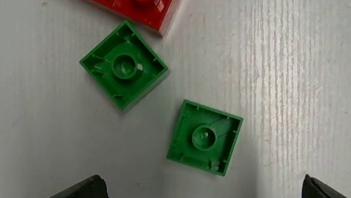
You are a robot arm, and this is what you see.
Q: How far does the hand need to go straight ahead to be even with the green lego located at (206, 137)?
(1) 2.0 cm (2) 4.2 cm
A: (2) 4.2 cm
